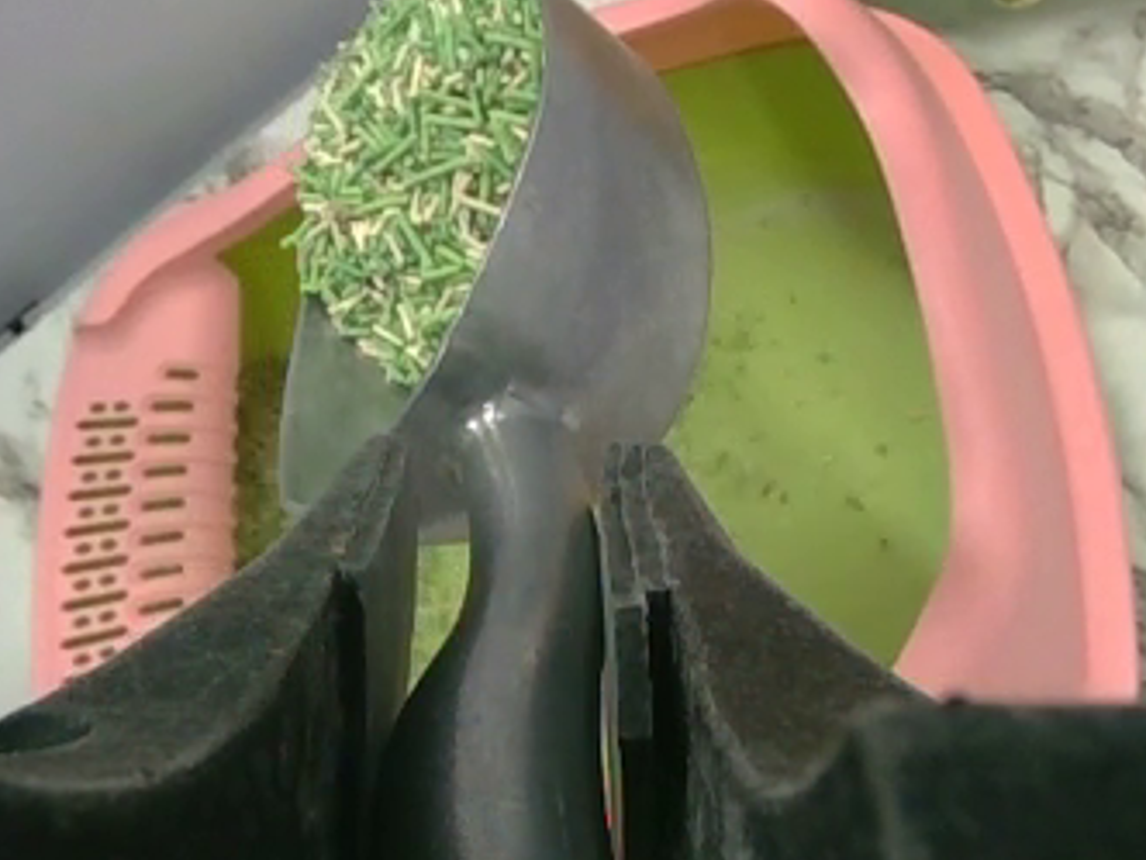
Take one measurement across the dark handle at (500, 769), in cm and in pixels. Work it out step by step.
Real size ≈ 1.8 cm
Endpoints: (381, 785), (600, 757)
Apparent size = √((600 - 381)² + (785 - 757)²) = 221 px
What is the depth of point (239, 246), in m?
0.50
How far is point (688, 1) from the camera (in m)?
0.39
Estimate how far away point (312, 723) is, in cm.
8.4
